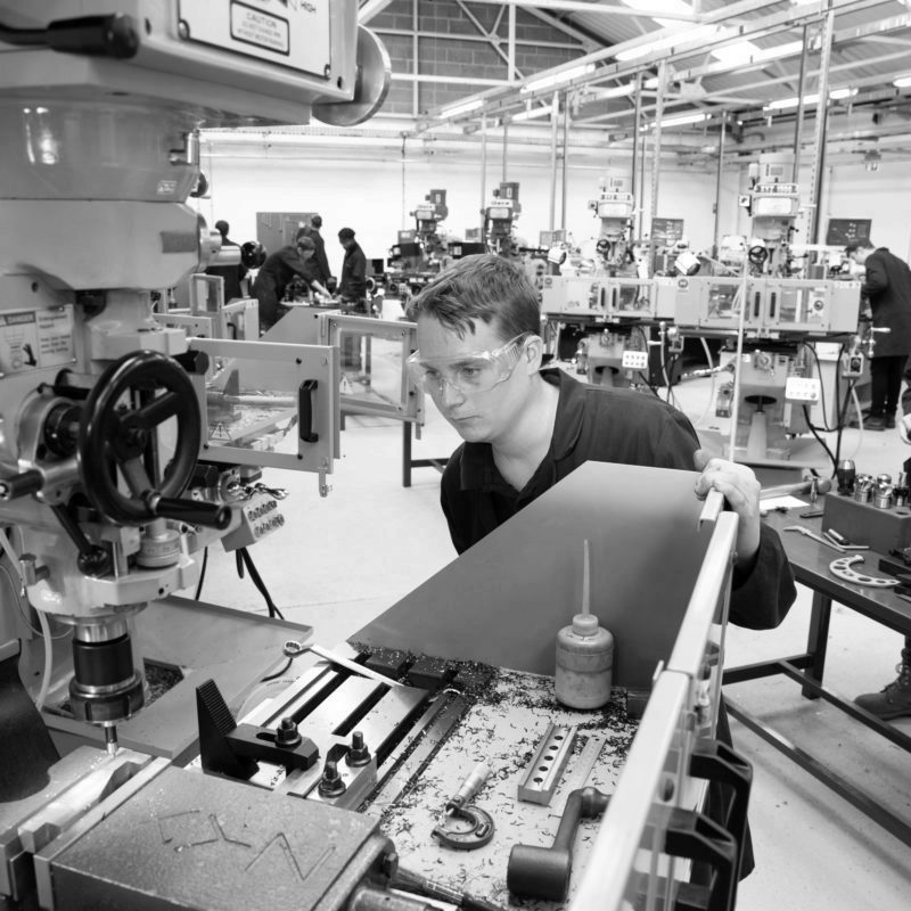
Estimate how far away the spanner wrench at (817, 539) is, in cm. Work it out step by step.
Edge pixels: (783, 528), (844, 552)
True size parallel to the image plane ≈ 16.5 cm
Apparent size = √((844 - 783)² + (552 - 528)²) = 66 px
Focal length ≈ 890 px
Distance from the camera = focal length · true size / apparent size = 890 · 16.5 / 66 = 222.5 cm
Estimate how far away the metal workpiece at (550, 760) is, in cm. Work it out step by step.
Edge pixels: (564, 726), (530, 803)
True size parallel to the image plane ≈ 10.0 cm
Apparent size = √((564 - 530)² + (803 - 726)²) = 84 px
Distance from the camera = focal length · true size / apparent size = 890 · 10.0 / 84 = 106.0 cm
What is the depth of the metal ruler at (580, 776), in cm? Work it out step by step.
Edge pixels: (603, 737), (553, 816)
True size parallel to the image plane ≈ 11.0 cm
Apparent size = √((603 - 553)² + (816 - 737)²) = 93 px
Distance from the camera = focal length · true size / apparent size = 890 · 11.0 / 93 = 105.3 cm
